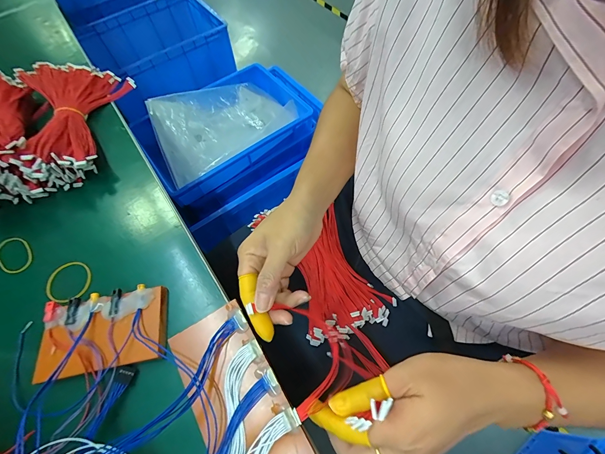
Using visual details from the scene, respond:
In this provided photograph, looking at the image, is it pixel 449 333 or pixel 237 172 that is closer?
pixel 449 333

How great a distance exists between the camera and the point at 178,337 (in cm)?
28.0

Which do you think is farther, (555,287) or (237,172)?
(237,172)

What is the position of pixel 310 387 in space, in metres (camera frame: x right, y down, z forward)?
(0.011, 0.204, 0.366)

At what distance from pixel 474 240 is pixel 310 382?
0.870ft

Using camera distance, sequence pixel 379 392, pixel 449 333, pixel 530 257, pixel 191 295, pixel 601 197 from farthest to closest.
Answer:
pixel 449 333
pixel 191 295
pixel 379 392
pixel 530 257
pixel 601 197

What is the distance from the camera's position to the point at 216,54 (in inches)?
44.21

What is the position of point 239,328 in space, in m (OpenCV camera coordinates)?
(-0.061, 0.099, 0.279)

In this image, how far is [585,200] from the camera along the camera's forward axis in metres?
0.191

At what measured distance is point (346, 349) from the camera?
37.4 cm

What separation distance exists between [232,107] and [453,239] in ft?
2.477

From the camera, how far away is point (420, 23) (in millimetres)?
226

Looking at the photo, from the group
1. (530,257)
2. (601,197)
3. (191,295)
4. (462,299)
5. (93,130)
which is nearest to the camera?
(601,197)

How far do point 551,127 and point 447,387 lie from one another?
0.198 m

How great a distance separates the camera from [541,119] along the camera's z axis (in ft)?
0.633

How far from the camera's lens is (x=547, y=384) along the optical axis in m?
0.224

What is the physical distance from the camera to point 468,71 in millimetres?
213

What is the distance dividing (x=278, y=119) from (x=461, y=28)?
1.852ft

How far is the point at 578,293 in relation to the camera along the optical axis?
19.4 cm

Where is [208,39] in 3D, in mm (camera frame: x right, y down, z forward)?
(-349, -698, 1068)

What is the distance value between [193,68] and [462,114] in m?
1.143

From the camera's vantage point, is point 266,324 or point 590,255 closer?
point 590,255

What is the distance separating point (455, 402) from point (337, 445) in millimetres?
103
